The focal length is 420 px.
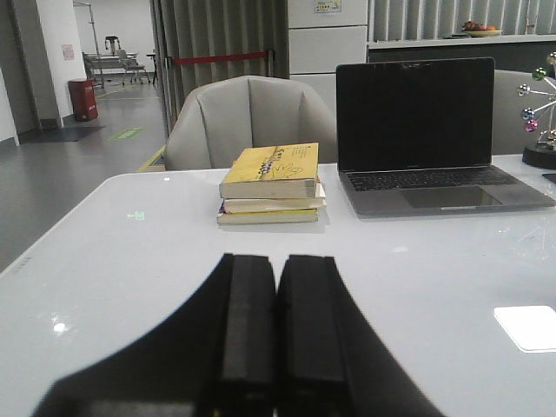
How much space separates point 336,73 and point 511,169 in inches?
15.34

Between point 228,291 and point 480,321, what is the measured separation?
0.388m

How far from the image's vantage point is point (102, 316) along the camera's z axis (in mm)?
449

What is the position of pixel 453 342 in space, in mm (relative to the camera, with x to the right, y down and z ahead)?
(157, 138, 386)

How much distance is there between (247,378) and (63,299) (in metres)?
0.484

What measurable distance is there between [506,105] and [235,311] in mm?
1155

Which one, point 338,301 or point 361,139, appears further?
point 361,139

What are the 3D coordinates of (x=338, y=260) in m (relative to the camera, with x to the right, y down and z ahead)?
(0.075, 0.089, 0.534)

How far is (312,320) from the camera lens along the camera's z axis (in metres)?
0.086

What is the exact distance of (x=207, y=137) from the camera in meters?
1.157

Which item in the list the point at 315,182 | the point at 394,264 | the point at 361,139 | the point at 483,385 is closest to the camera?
the point at 483,385

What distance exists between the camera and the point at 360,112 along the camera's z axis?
0.819m

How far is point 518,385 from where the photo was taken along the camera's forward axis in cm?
33.7

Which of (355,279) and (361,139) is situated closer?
(355,279)

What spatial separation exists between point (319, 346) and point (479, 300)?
0.426 meters

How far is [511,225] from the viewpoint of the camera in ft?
1.978

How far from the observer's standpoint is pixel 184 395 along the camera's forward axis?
0.061 metres

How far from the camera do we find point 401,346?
1.262ft

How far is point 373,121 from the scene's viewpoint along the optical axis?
0.823m

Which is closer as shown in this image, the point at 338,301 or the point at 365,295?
the point at 338,301

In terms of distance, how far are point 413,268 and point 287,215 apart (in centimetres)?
20.5

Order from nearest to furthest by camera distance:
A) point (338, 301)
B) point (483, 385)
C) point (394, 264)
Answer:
point (338, 301) < point (483, 385) < point (394, 264)

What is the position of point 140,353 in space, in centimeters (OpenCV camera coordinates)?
(-2.3, 2.7, 7.1)
